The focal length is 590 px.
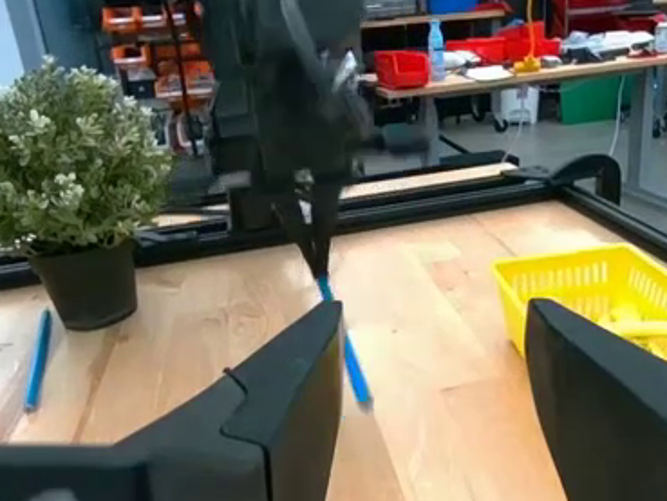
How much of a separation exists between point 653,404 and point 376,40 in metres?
4.023

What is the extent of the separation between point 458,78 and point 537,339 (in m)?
2.427

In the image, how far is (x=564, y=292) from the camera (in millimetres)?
432

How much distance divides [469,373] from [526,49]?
2382mm

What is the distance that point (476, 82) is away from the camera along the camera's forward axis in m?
2.297

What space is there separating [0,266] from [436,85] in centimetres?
191.8

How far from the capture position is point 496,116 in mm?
4763

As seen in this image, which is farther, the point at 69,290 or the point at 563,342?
the point at 69,290

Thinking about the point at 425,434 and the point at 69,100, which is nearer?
the point at 425,434

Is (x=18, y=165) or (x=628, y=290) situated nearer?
(x=628, y=290)

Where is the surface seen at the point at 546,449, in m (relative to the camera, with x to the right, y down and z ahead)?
(0.123, 0.113, 0.328)

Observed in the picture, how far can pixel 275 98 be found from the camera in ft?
1.168

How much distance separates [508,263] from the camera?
427mm

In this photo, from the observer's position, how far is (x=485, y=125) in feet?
15.759

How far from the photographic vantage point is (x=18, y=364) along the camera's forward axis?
494mm

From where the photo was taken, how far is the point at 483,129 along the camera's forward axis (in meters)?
4.668

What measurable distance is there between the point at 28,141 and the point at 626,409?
47.5 cm

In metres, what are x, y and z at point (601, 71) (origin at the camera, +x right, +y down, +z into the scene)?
(1.147, -0.766, 2.363)

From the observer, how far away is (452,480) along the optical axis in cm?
31.8

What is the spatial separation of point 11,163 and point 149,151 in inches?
4.02

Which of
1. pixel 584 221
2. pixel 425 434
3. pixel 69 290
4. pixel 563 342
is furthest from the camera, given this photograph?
pixel 584 221

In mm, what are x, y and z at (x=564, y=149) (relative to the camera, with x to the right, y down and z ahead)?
(1574, -687, 3800)

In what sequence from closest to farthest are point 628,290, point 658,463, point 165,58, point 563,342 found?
point 658,463 < point 563,342 < point 628,290 < point 165,58
